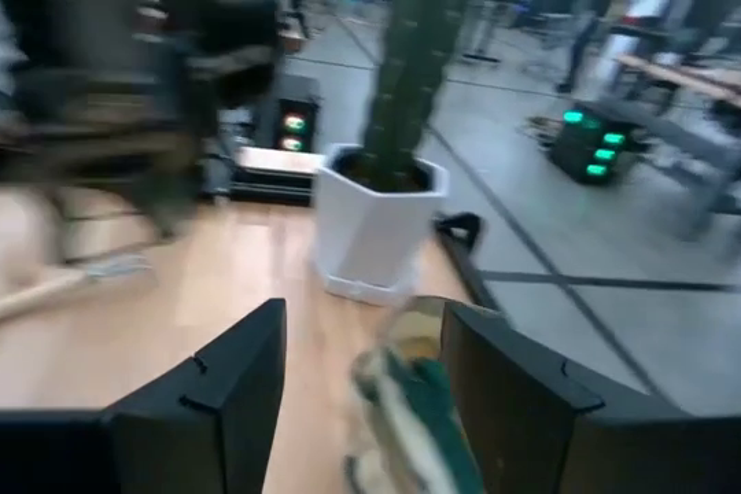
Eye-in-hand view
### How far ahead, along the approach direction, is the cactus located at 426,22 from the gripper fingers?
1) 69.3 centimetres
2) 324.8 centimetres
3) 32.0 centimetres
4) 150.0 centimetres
3

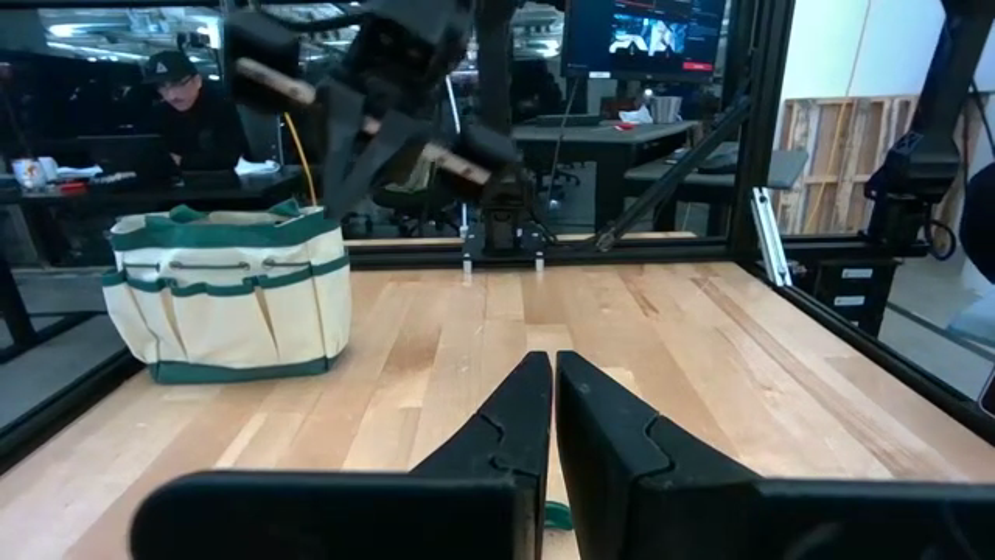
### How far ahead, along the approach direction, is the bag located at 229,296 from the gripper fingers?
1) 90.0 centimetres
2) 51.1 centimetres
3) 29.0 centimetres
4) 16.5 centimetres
3

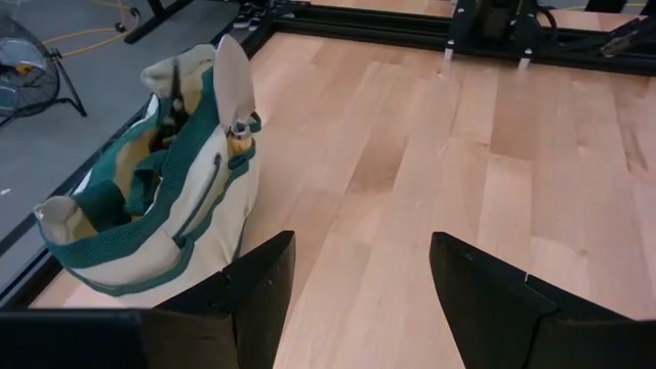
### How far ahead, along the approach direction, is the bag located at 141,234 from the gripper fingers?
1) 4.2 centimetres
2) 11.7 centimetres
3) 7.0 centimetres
3

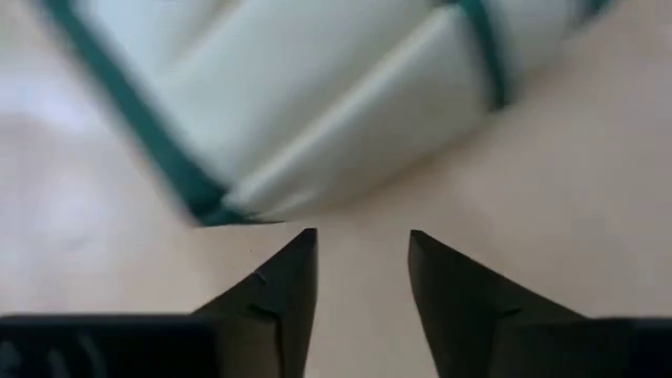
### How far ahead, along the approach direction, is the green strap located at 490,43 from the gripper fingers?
0.7 centimetres

